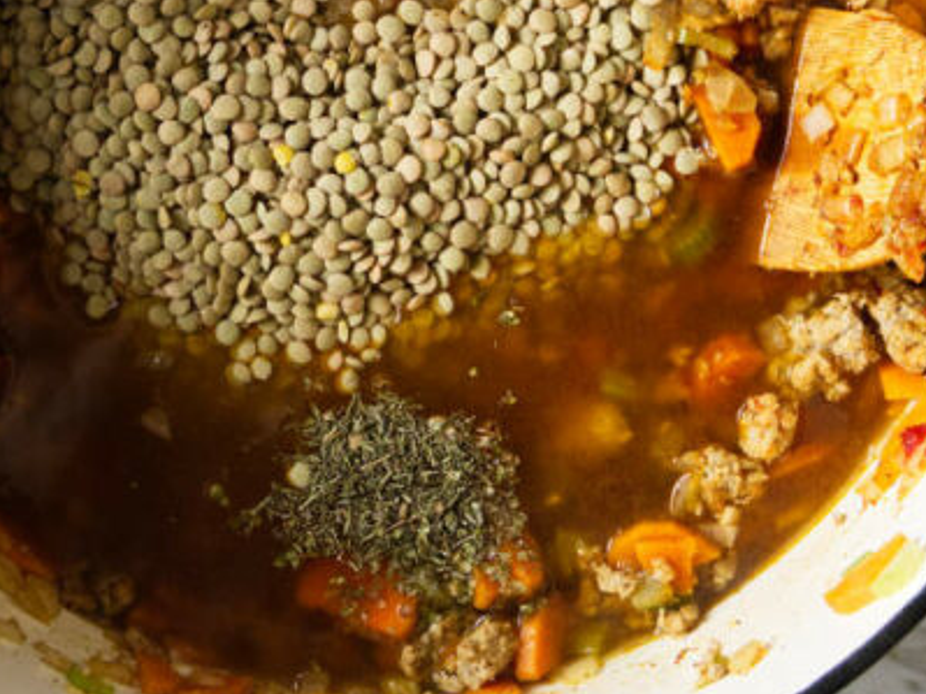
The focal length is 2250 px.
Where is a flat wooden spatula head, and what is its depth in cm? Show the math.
Pixel: (873, 147)
Edge pixels: (843, 268), (906, 29)
Apparent size = sqrt((906 - 843)^2 + (268 - 29)^2) = 247 px
True size: about 4.7 cm
Depth = focal length * true size / apparent size = 2250 * 4.7 / 247 = 42.8 cm
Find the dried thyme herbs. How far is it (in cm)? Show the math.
Pixel: (395, 495)
Edge pixels: (270, 493), (523, 509)
Apparent size = sqrt((523 - 270)^2 + (509 - 493)^2) = 254 px
True size: about 4.9 cm
Depth = focal length * true size / apparent size = 2250 * 4.9 / 254 = 43.4 cm
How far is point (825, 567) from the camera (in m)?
0.440
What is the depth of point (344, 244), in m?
0.435
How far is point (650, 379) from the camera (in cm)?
44.5
